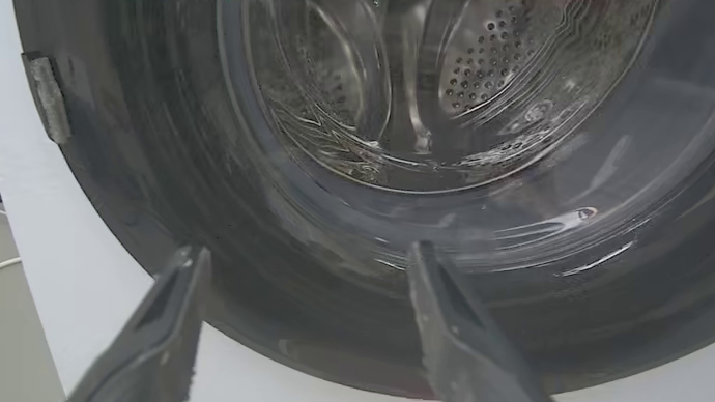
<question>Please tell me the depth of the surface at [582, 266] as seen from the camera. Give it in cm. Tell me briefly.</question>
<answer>It's about 35.3 centimeters away.</answer>
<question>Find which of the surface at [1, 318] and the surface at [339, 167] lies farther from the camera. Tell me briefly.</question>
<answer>That would be the surface at [1, 318].</answer>
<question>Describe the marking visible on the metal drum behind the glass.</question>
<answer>The metal drum has groups of small round holes in it.</answer>
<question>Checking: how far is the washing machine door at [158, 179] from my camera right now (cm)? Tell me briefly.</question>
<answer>Around 29.3 centimeters.</answer>
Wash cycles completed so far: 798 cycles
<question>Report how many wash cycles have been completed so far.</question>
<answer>798 cycles have been completed so far.</answer>
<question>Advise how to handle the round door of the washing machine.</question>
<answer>Grip it by its outer rim and move it gently on its hinge, without knocking the glass.</answer>
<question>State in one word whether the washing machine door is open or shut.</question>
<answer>Shut</answer>
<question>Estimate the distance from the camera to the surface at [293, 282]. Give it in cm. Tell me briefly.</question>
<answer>Roughly 33.9 centimeters from the viewpoint.</answer>
